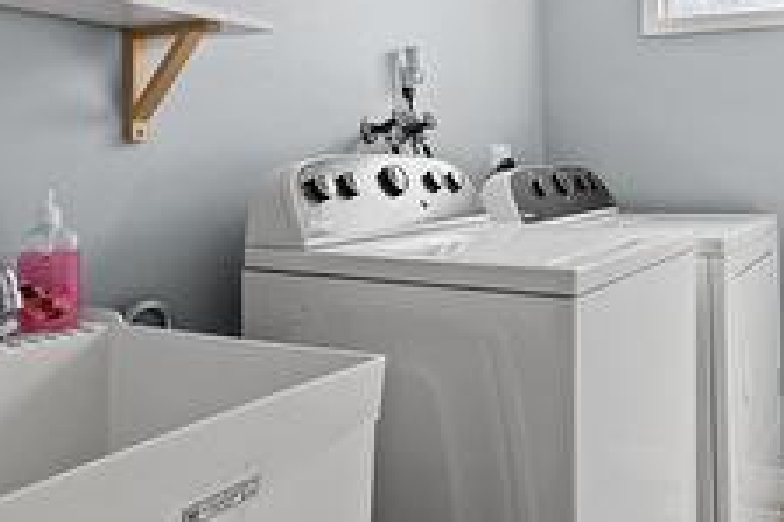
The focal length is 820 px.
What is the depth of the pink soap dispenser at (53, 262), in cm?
124.3
